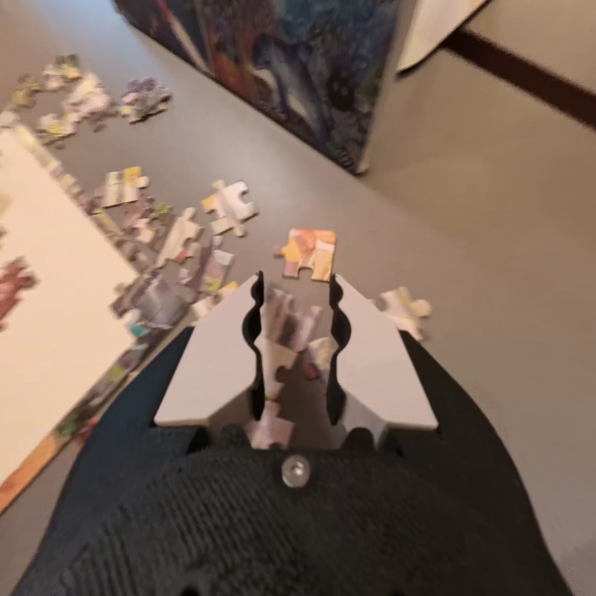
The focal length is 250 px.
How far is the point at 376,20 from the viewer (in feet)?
0.339

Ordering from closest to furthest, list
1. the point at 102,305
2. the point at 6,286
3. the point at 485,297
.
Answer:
the point at 485,297
the point at 102,305
the point at 6,286

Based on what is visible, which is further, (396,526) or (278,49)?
(278,49)

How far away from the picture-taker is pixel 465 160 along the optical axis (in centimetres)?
15.6

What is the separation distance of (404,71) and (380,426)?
230mm

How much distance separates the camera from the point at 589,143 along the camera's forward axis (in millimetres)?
144

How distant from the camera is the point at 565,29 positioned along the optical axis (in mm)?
160

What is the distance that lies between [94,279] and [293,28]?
0.207 m

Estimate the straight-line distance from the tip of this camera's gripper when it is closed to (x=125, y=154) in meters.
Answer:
0.188

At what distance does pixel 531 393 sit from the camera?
125mm

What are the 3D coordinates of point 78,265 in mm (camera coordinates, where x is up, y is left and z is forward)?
(25, 172, 196)

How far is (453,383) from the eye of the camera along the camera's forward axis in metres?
0.072

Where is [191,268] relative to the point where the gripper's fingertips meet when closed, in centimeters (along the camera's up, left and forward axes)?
(0.6, 7.5, 2.4)

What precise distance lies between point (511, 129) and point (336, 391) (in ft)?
0.640

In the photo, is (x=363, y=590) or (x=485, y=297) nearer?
(x=363, y=590)

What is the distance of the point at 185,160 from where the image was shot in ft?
0.645

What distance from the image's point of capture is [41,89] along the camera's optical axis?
0.246 metres

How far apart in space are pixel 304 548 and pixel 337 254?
13.9 cm

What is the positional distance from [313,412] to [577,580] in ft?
0.428

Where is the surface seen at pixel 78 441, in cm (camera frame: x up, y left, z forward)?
(-9.6, 14.7, 16.7)

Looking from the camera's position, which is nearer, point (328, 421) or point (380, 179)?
point (328, 421)

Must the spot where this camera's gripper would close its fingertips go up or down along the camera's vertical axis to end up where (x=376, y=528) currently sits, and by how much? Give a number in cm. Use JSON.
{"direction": "down", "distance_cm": 5.4}

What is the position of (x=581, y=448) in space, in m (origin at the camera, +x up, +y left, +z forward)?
(-0.070, -0.133, 0.117)

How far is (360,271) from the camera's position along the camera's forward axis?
154 millimetres

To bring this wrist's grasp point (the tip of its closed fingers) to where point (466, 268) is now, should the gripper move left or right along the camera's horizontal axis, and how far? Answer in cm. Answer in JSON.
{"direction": "right", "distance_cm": 9.7}

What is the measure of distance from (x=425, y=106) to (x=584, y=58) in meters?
0.094

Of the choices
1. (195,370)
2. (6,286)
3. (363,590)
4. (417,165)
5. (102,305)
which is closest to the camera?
(363,590)
